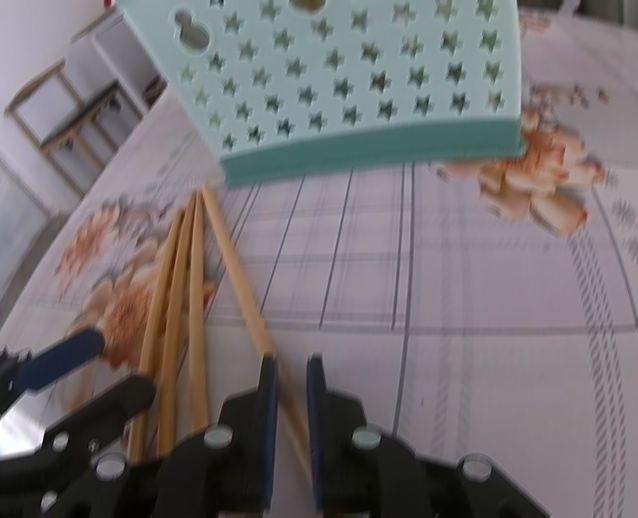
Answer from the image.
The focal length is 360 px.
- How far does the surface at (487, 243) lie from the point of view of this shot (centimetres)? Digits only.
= 14
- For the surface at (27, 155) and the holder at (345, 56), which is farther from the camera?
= surface at (27, 155)
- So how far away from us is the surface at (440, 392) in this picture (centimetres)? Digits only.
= 11
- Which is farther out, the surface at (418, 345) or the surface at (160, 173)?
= surface at (160, 173)
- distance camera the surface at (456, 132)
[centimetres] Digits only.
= 16
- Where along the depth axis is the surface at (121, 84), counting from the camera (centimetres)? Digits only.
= 120
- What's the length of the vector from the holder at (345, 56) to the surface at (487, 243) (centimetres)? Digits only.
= 10
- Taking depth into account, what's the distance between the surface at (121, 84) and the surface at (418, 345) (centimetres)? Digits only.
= 158
